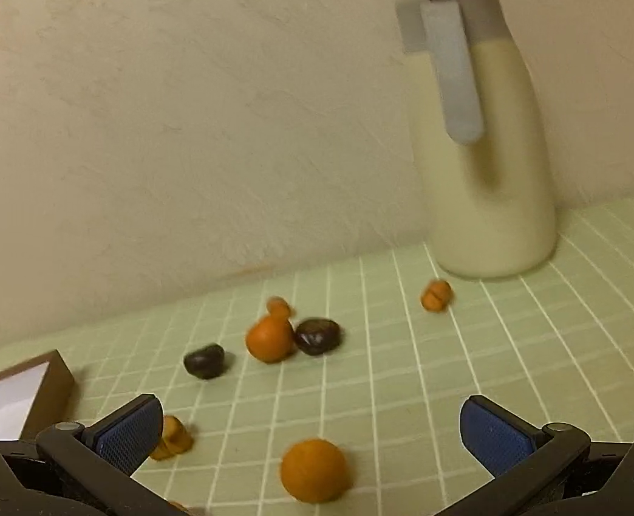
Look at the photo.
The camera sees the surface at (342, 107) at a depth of 471 millimeters.
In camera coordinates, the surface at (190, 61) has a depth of 454 millimeters.
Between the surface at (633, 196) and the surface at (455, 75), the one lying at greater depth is the surface at (633, 196).
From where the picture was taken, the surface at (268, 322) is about 376 millimeters away.
